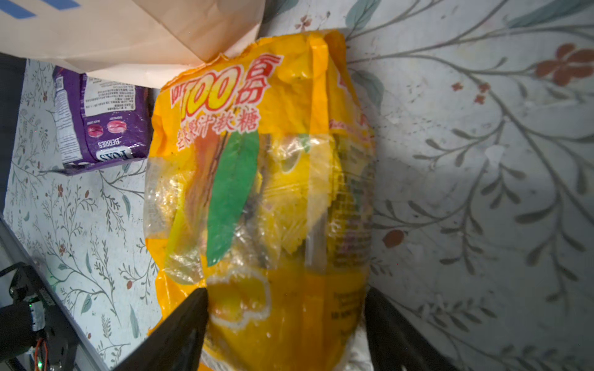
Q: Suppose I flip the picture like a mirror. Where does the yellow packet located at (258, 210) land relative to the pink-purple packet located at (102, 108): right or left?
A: Left.
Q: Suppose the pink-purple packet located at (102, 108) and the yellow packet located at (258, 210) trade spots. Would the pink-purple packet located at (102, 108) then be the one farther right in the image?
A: Yes.
